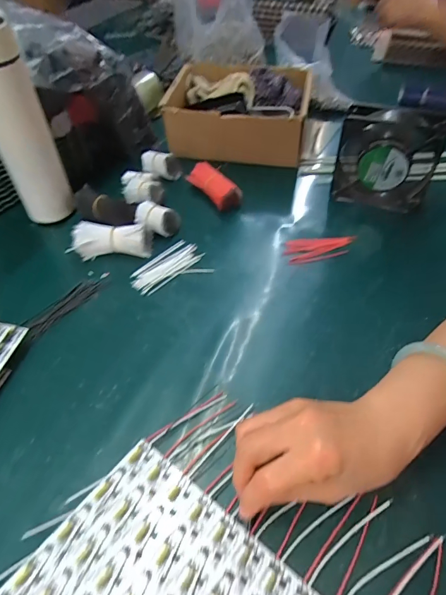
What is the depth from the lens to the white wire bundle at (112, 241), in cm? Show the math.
Edges: (72, 241), (152, 241)
Physical size across the view ~ 10.2 cm
Size in pixels = 152 - 72 = 80 px
Focal length ~ 380 px
Distance from the camera = focal length * physical size / size in pixels = 380 * 10.2 / 80 = 48.4 cm
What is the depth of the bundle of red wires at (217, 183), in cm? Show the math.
Edges: (194, 165), (237, 206)
Physical size across the view ~ 8.5 cm
Size in pixels = sqrt((237 - 194)**2 + (206 - 165)**2) = 59 px
Distance from the camera = focal length * physical size / size in pixels = 380 * 8.5 / 59 = 54.7 cm
